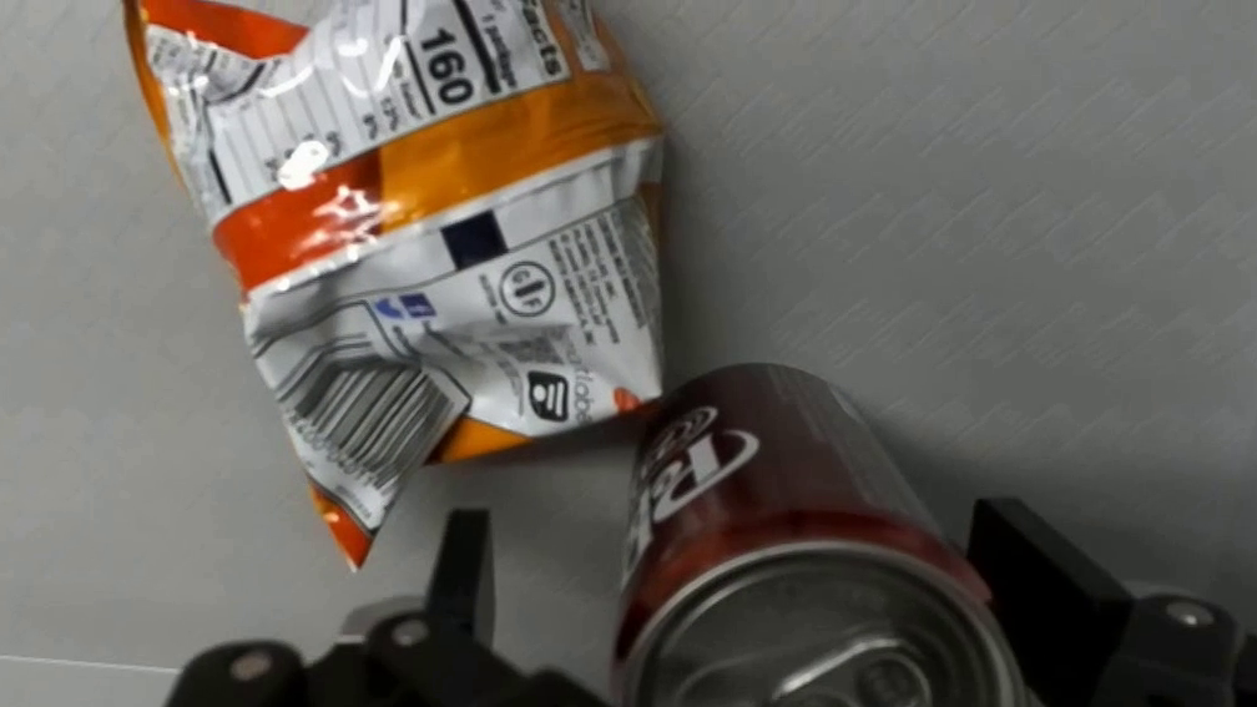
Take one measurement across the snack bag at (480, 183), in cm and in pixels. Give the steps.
Real span ~ 8.5 cm
Endpoints: (240, 283), (652, 113)
Span in pixels = sqrt((652 - 240)**2 + (283 - 113)**2) = 446 px
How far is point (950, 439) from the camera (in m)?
0.215
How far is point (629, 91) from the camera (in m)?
0.178
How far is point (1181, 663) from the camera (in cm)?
10.0
